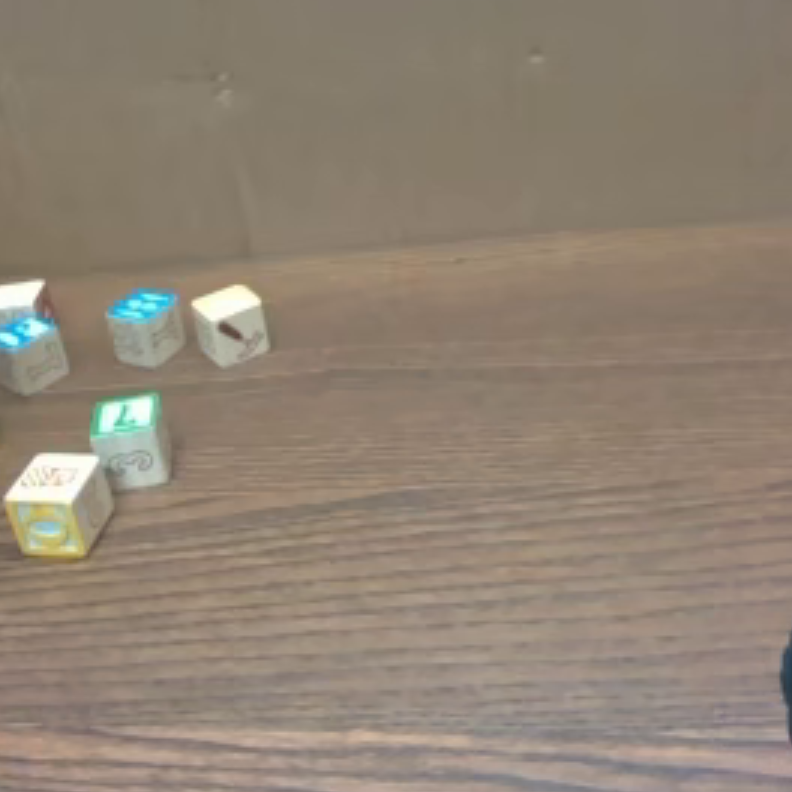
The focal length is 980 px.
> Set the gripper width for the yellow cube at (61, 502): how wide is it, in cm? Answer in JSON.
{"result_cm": 4}
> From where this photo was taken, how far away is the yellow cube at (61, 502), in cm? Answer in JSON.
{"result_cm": 39}
